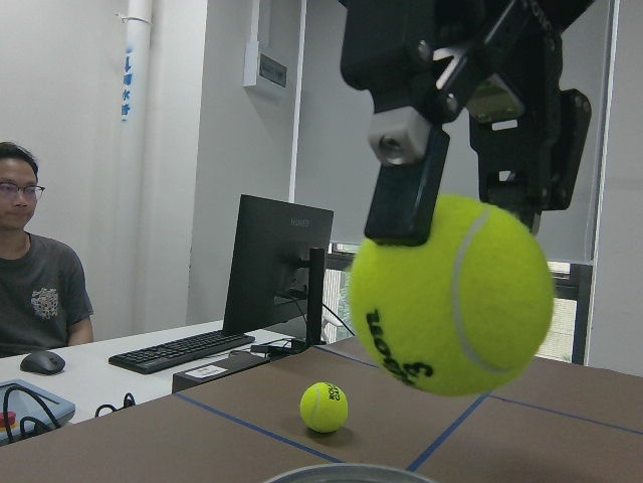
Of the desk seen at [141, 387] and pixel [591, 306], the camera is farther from pixel [591, 306].
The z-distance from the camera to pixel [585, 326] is 8 feet.
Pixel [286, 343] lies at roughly 5 feet from the camera.
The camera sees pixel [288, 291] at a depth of 4 feet.
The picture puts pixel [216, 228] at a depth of 8 feet.
